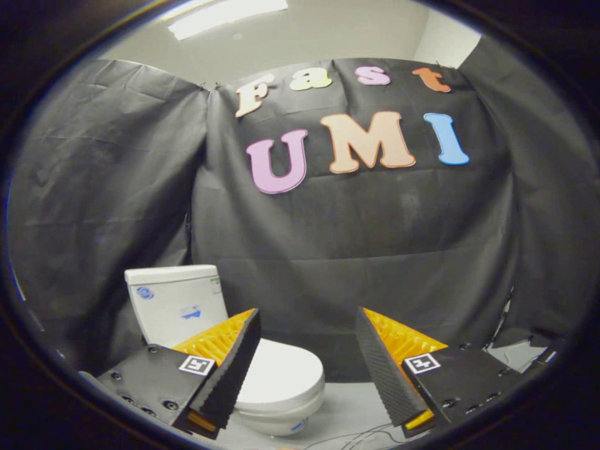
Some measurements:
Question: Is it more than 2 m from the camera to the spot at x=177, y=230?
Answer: No.

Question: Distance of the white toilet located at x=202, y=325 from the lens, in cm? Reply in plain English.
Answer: Seen from the camera, the white toilet located at x=202, y=325 lies at a depth of 60 cm.

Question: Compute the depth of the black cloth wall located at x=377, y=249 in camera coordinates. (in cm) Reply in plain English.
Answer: Seen from the camera, the black cloth wall located at x=377, y=249 lies at a depth of 69 cm.

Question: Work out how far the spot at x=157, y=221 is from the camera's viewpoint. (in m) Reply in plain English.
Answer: The spot at x=157, y=221 appears at a camera distance of 0.75 m.

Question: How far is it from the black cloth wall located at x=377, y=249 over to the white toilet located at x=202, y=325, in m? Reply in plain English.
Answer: From the black cloth wall located at x=377, y=249 to the white toilet located at x=202, y=325 it is 0.72 m.

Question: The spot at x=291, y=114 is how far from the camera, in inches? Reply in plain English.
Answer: From the lens, the spot at x=291, y=114 is about 32 in away.

